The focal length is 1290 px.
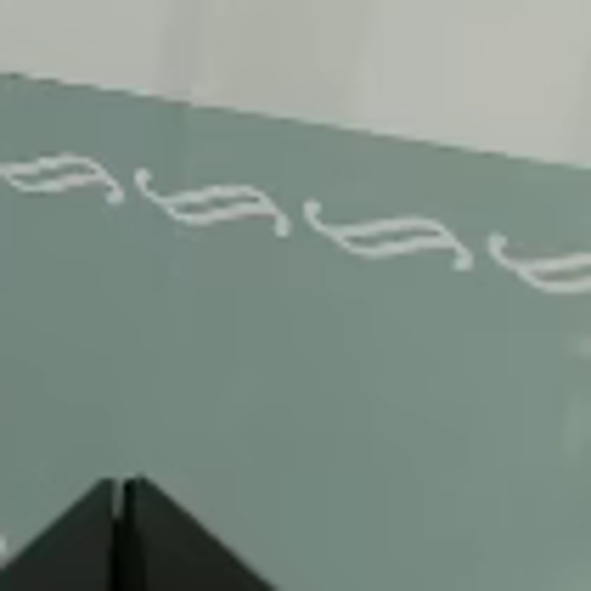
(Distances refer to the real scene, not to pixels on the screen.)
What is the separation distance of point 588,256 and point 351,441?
0.198ft

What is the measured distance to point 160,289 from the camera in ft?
0.899

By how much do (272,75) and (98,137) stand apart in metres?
0.040

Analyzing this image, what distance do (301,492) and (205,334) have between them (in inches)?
1.54

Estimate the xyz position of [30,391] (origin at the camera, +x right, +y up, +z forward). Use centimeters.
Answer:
(-5.9, -2.2, 28.6)

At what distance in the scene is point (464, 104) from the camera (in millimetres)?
254

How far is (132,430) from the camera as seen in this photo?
0.927ft

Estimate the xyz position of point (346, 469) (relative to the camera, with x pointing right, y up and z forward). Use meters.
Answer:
(0.010, -0.036, 0.274)

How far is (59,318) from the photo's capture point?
0.281 meters

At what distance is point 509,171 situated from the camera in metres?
0.254

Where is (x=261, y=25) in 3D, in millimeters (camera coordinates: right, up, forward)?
(-7, 54, 258)

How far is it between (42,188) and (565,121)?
0.108 metres

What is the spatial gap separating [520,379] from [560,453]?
16mm

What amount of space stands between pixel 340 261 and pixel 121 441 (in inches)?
2.53

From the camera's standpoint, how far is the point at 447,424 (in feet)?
0.878

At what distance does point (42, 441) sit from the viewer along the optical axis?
288mm

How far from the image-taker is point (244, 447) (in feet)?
0.910

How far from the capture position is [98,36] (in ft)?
0.870
